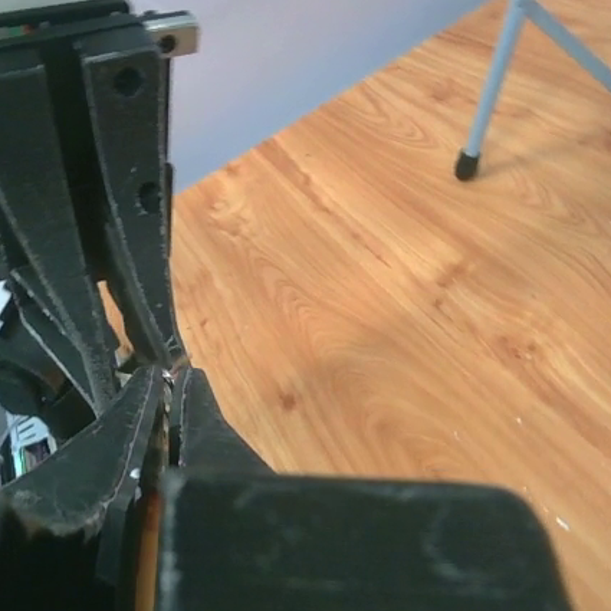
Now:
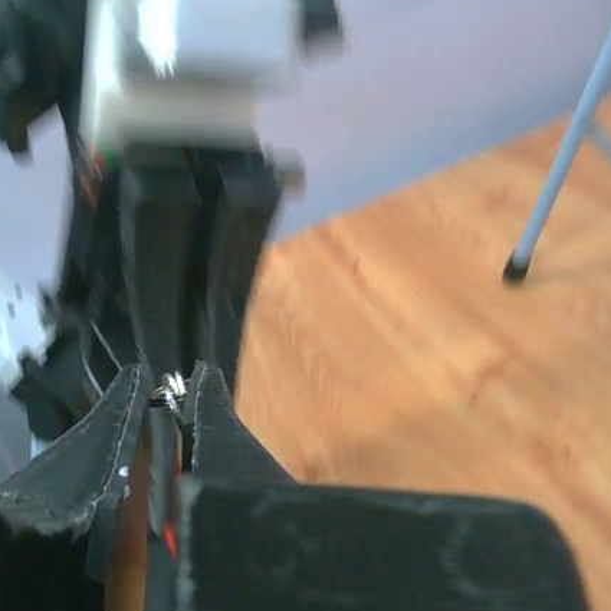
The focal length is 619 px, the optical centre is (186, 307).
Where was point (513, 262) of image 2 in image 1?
[464, 154]
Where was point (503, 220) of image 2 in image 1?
[450, 111]
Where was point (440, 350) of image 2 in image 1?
[400, 258]
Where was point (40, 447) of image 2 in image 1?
[14, 417]
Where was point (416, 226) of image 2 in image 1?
[362, 130]
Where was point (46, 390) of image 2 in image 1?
[7, 361]
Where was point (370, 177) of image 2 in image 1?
[310, 83]
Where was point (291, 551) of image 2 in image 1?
on the gripper
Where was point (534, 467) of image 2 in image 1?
[501, 366]
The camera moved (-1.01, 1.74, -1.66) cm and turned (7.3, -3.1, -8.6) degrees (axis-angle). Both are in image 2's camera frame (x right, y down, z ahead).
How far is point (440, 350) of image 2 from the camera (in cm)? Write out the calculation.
In image 1: (400, 258)
Lens distortion: small
With the camera's turn undone = (400, 258) rotated by (-7.3, 3.1, 8.6) degrees = (438, 372)
Parallax in y = 372 - 350 = 22 px
Pixels from centre = 372 - 307 = 65 px
Depth = (focal length * move down - pixels from centre * move ahead) / parallax = (619 * 1.74 - 65 * (-1.66)) / 22 = (1077.06 - (-107.9)) / 22 = 1184.96 / 22 = 53.9 cm
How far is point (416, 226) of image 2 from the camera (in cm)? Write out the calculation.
In image 1: (362, 130)
Lens distortion: small
With the camera's turn undone = (362, 130) rotated by (-7.3, 3.1, 8.6) degrees = (412, 240)
Parallax in y = 240 - 226 = 14 px
Pixels from centre = 240 - 307 = -67 px
Depth = (focal length * move down - pixels from centre * move ahead) / parallax = (619 * 1.74 - (-67) * (-1.66)) / 14 = (1077.06 - 111.22) / 14 = 965.84 / 14 = 69.0 cm
